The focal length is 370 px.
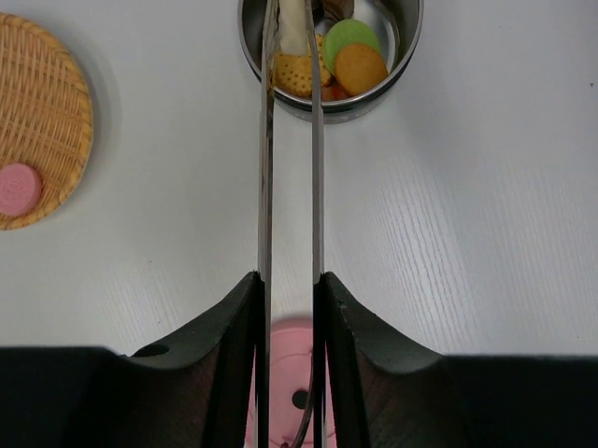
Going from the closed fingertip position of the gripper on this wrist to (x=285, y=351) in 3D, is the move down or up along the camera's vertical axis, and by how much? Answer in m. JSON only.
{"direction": "down", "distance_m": 0.081}

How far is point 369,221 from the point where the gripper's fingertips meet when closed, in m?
0.160

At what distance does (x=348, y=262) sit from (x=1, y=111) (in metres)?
0.324

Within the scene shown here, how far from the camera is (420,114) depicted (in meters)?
0.287

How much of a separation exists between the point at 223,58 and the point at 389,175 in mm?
166

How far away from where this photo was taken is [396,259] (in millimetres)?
295

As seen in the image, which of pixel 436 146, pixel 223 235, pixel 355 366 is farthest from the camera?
pixel 223 235

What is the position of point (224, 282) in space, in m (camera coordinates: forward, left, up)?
(0.310, 0.063, -0.047)

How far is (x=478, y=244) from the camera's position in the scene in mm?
288

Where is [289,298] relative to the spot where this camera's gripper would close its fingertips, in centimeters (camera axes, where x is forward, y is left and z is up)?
(15.6, 0.4, -3.9)

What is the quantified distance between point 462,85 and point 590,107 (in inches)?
3.77

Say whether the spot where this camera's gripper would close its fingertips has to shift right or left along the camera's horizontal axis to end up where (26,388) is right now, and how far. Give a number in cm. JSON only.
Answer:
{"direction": "left", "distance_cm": 2.0}

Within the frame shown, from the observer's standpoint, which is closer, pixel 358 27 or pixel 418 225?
pixel 358 27

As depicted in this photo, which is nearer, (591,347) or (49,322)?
(591,347)

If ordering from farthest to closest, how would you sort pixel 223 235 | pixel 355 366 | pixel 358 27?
pixel 223 235
pixel 358 27
pixel 355 366

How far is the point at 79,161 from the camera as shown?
11.44 inches

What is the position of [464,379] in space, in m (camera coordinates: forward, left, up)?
(0.032, -0.015, -0.013)

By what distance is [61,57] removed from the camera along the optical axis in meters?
0.287

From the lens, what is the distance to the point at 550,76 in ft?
0.905

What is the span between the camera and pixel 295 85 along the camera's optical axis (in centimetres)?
27.5

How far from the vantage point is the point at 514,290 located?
0.942ft

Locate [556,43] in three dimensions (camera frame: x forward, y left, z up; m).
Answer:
(0.274, -0.195, 0.139)

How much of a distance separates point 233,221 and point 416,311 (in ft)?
0.547

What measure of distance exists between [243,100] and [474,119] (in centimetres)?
18.4

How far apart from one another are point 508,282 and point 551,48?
0.598 ft

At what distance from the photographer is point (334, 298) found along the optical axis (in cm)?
11.0

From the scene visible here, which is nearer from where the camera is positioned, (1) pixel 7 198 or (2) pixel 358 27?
(2) pixel 358 27
